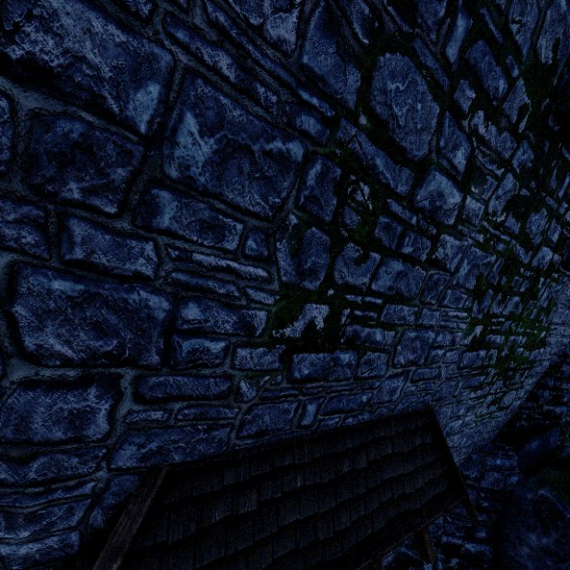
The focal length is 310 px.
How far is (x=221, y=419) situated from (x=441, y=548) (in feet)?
27.6

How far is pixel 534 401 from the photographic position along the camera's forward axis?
28.2 feet

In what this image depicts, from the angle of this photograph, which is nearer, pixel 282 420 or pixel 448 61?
pixel 448 61

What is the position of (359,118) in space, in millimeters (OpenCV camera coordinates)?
(532, -1194, 2234)

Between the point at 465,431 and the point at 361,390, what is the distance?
4.55 m

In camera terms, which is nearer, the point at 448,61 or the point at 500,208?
the point at 448,61

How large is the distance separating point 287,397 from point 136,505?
4.71ft

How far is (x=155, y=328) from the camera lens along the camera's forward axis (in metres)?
1.99

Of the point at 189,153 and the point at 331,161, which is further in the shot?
the point at 331,161

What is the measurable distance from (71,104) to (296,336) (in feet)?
6.95

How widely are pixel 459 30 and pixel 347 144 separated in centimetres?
133

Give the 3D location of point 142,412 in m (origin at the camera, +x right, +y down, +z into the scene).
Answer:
(-1.01, 0.91, 2.17)

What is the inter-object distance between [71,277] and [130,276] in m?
0.28

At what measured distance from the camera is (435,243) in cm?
334

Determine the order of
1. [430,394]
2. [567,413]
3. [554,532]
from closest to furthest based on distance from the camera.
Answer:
[430,394], [554,532], [567,413]

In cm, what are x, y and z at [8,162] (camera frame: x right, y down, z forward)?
(-127, -56, 143)

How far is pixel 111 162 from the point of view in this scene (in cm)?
155

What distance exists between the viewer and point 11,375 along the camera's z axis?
170cm

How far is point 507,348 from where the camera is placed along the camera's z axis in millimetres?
5950

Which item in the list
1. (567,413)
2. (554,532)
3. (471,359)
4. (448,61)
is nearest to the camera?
(448,61)

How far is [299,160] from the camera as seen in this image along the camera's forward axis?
6.89 ft

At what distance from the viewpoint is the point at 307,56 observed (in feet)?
6.16

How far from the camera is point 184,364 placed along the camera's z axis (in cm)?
220
